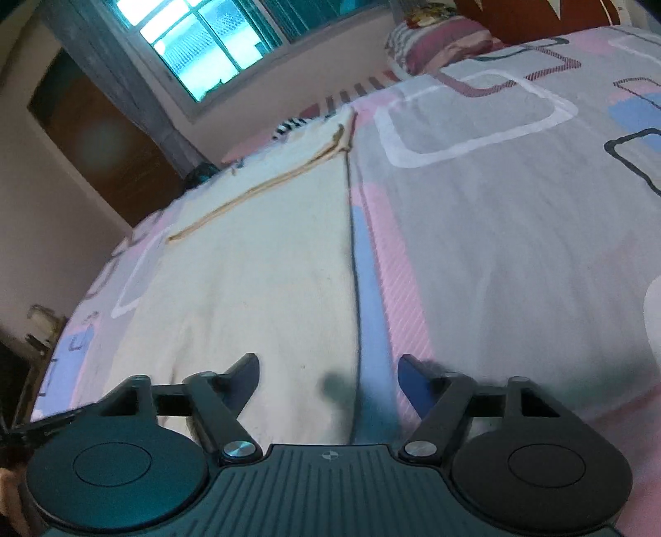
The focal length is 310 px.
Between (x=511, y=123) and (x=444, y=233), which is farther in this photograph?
(x=511, y=123)

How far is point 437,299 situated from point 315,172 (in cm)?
27.6

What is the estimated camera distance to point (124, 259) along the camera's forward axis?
0.683 m

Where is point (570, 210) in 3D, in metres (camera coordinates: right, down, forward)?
(0.176, -0.055, 0.172)

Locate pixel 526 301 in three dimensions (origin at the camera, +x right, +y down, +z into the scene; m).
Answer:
(0.116, 0.010, 0.157)

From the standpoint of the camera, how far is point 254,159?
0.611m

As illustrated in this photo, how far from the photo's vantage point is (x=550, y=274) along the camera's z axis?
15.6 centimetres

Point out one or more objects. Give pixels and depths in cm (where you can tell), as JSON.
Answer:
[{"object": "brown door", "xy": [103, 136], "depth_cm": 168.4}, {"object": "window", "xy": [207, 46]}]

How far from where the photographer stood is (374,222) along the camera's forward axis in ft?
0.896

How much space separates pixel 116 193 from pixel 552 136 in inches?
111.86

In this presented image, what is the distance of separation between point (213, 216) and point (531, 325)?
0.491 metres

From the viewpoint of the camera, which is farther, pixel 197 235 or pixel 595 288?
pixel 197 235

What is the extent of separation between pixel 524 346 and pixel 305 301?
168 millimetres

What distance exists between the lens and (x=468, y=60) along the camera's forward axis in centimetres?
45.4

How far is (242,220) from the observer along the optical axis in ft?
1.380

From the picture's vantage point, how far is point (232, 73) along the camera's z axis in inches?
66.60

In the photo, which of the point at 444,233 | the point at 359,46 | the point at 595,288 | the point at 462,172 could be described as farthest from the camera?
the point at 359,46

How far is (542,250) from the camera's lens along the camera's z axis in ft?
0.555
